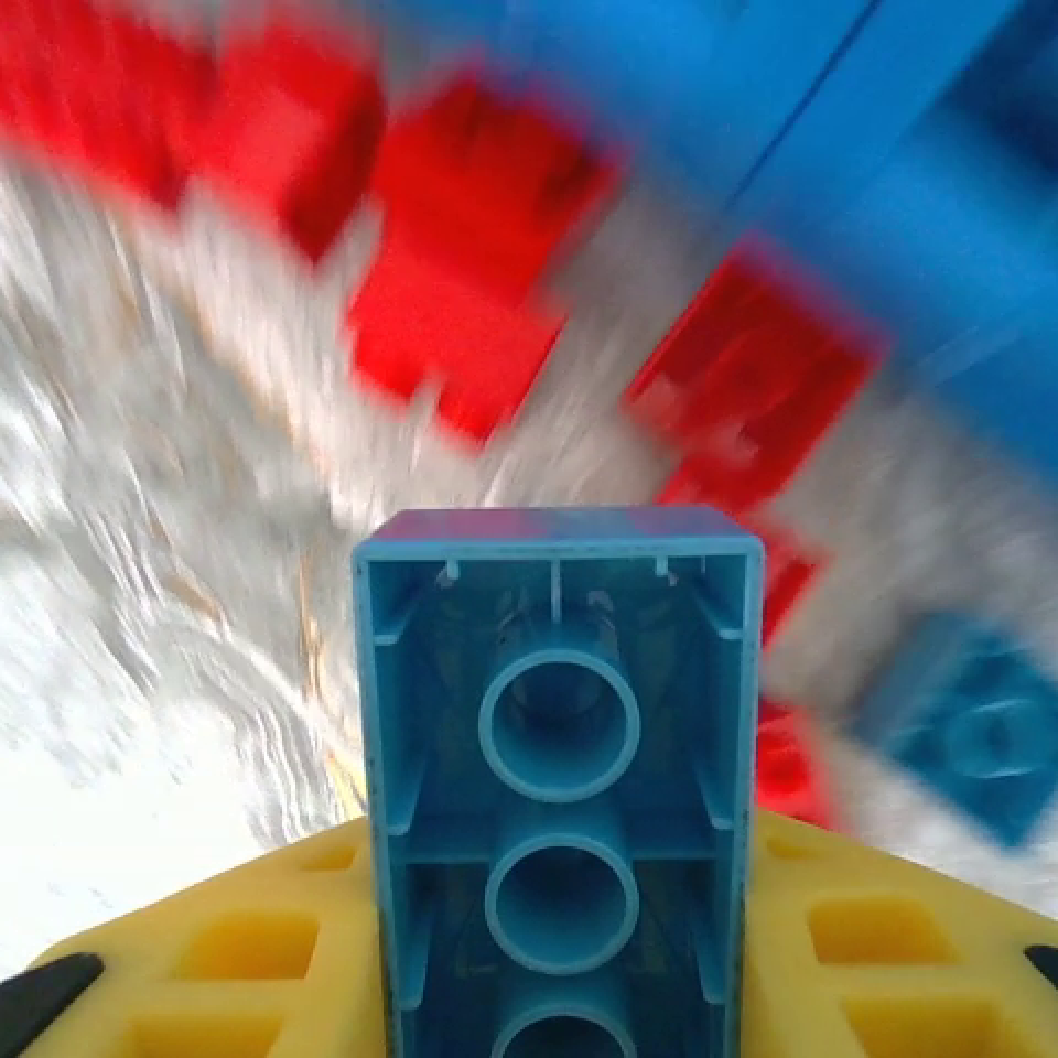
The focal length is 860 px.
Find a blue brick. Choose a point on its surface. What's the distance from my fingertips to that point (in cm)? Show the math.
Where the fingertips would meet: at (559, 855), depth ~ 9.3 cm
Blue brick: at (558, 660), depth ~ 6.6 cm
Forward = object depth - fingertip depth = 6.6 - 9.3 = -2.7 cm
Right of the fingertips ~ 0.0 cm
Down from the fingertips ~ -2.5 cm
Total distance = sqrt(forward**2 + right**2 + down**2) = sqrt((-2.7)**2 + 0.0**2 + (-2.5)**2) = 3.7 cm
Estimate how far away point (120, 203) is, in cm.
16.3
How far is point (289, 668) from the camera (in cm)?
16.6
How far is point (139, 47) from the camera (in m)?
0.144
